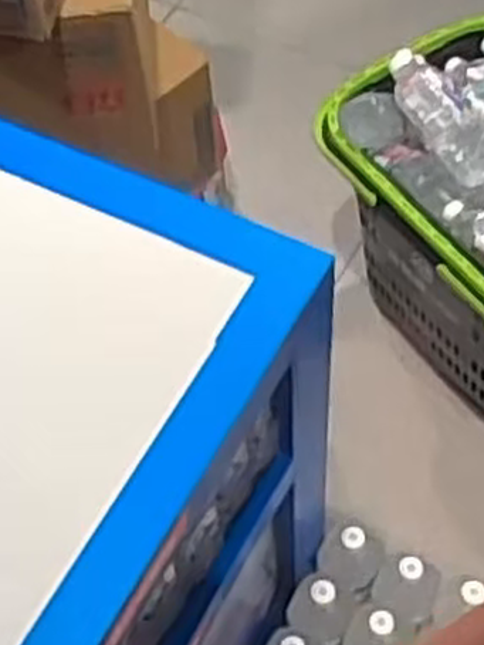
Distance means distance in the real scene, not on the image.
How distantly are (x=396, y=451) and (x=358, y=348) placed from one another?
174 millimetres

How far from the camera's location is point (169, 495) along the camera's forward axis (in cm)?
81.8

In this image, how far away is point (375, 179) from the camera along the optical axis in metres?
1.408

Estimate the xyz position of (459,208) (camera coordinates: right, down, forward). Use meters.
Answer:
(0.273, -0.143, 1.368)

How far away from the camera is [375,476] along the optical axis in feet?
5.174

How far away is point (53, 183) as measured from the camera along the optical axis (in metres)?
0.949

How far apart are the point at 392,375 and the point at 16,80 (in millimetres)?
719

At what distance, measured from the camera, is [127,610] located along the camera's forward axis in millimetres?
791

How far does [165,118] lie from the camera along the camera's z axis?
4.804ft

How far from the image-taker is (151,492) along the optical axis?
81.7 centimetres

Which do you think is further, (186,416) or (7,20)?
(7,20)

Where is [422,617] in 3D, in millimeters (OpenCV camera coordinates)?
(227, 371, 1363)

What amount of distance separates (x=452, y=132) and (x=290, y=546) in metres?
0.550

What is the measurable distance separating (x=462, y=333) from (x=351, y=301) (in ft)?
0.917

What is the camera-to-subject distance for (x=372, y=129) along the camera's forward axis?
141.8 centimetres

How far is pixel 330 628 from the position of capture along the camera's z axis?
1371mm

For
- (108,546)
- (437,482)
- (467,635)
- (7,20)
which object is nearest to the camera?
(467,635)

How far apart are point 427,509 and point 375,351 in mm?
261

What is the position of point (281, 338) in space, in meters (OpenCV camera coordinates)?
(0.032, 0.013, 0.866)

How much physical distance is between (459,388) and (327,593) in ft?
1.472

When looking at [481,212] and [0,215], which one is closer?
[0,215]

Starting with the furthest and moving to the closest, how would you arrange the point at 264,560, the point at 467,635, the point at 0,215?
the point at 264,560, the point at 0,215, the point at 467,635
